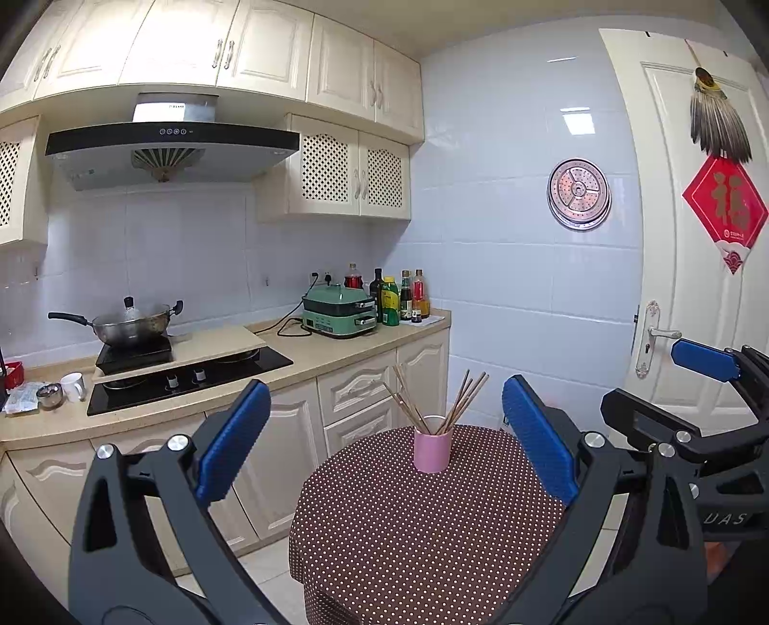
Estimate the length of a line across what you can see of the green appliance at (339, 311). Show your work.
True span ≈ 33.7 cm
Endpoints: (303, 311), (375, 311)
Span in pixels = 375 - 303 = 72 px
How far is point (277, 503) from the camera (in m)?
0.88
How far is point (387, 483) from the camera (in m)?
0.54
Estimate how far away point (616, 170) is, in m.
0.84
